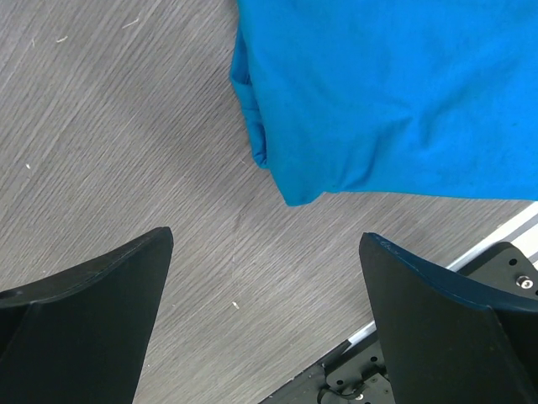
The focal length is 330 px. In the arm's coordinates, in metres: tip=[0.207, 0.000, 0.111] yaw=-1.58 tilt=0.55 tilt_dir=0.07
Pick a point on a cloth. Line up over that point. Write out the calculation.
Cloth: pixel (392, 96)
Going straight down, the gripper lands at: (273, 182)
Gap right in the image ≈ 0.069 m
Gap up in the image ≈ 0.063 m
Image right, in the arm's axes = (cos(yaw), sin(yaw)) = (cos(-1.58), sin(-1.58)) = (-0.009, -1.000)
Image up, in the arm's axes = (-sin(yaw), cos(yaw)) = (1.000, -0.009)
Move = gap right × image right + gap up × image up = 0.069 × (-0.009, -1.000) + 0.063 × (1.000, -0.009) = (0.062, -0.070) m
Target = tip + move = (0.207, 0.000) + (0.062, -0.070) = (0.269, -0.070) m
Length of the move = √(0.062² + (-0.070)²) = 0.094 m
Already lined up (within 0.02 m)? 0.094 ≥ 0.02, so no
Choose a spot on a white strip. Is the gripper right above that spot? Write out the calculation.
White strip: pixel (503, 231)
Going straight down, the gripper lands at: (273, 182)
Gap right in the image ≈ 0.181 m
Gap up in the image ≈ -0.037 m
Image right, in the arm's axes = (cos(yaw), sin(yaw)) = (cos(-1.58), sin(-1.58)) = (-0.009, -1.000)
Image up, in the arm's axes = (-sin(yaw), cos(yaw)) = (1.000, -0.009)
Move = gap right × image right + gap up × image up = 0.181 × (-0.009, -1.000) + (-0.037) × (1.000, -0.009) = (-0.039, -0.181) m
Target = tip + move = (0.207, 0.000) + (-0.039, -0.181) = (0.168, -0.181) m
Length of the move = √((-0.039)² + (-0.181)²) = 0.185 m
Lined up (within 0.02 m)? 0.185 ≥ 0.02, so no
